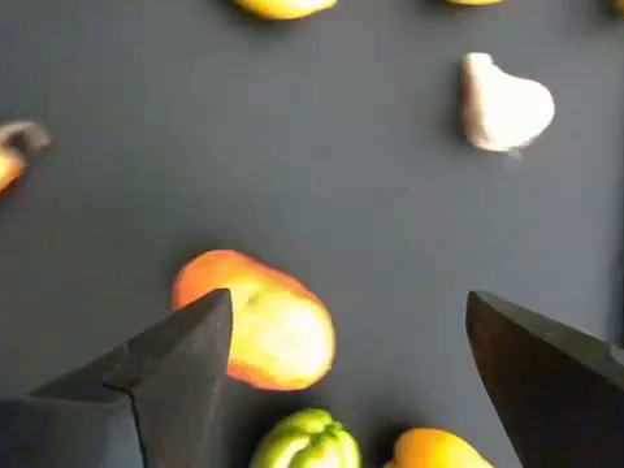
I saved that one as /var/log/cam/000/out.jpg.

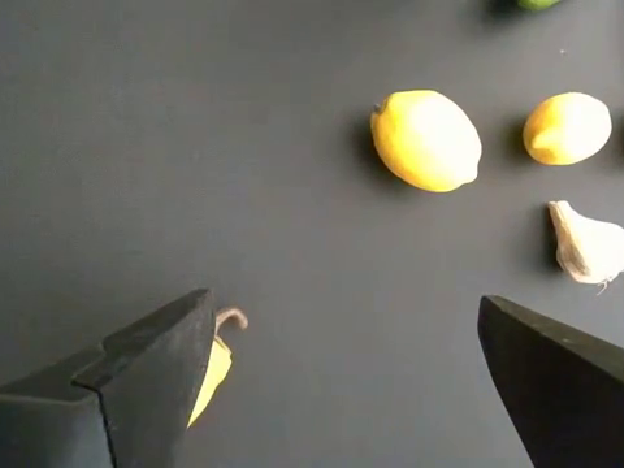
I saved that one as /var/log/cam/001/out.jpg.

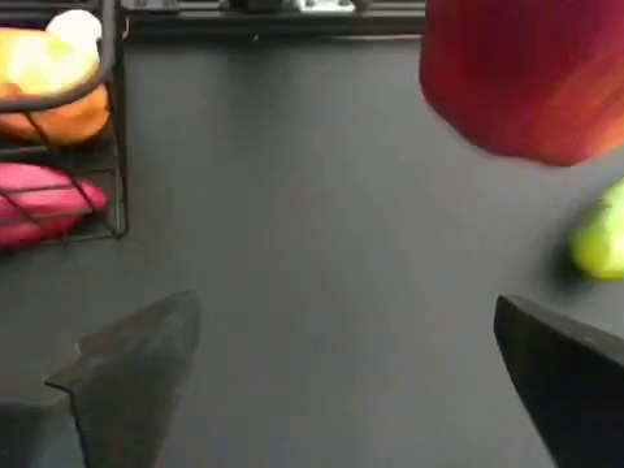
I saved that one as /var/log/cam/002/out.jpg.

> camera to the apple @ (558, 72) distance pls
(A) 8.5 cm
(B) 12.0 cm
(A) 8.5 cm
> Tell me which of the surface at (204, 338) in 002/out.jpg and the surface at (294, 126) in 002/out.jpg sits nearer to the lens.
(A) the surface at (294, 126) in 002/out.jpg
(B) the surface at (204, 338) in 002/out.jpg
(B) the surface at (204, 338) in 002/out.jpg
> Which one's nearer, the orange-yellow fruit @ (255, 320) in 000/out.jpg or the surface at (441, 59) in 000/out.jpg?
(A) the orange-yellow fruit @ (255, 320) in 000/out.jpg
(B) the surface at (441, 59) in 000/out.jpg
(A) the orange-yellow fruit @ (255, 320) in 000/out.jpg
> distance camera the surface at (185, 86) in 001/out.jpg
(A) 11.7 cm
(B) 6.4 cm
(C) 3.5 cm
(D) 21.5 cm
(D) 21.5 cm
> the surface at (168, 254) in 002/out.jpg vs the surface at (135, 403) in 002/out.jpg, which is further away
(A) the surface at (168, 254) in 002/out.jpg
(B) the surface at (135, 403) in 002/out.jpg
(A) the surface at (168, 254) in 002/out.jpg
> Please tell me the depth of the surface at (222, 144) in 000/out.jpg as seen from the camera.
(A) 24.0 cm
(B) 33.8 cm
(A) 24.0 cm
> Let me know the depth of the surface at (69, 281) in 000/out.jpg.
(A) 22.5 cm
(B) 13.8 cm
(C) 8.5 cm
(A) 22.5 cm
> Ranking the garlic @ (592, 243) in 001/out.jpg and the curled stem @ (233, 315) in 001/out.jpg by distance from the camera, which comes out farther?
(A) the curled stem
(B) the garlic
(B) the garlic
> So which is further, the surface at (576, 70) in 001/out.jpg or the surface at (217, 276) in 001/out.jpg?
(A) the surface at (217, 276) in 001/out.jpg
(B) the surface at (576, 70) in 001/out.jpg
(B) the surface at (576, 70) in 001/out.jpg
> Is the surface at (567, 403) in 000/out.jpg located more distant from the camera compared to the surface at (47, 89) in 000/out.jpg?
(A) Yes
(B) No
(B) No
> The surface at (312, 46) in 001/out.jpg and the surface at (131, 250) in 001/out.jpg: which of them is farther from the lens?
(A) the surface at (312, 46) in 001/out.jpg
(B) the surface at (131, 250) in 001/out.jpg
(A) the surface at (312, 46) in 001/out.jpg
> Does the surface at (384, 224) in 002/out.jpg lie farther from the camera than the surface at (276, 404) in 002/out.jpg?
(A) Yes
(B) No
(A) Yes
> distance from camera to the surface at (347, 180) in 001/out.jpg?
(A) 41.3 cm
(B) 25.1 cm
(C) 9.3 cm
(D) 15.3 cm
(B) 25.1 cm
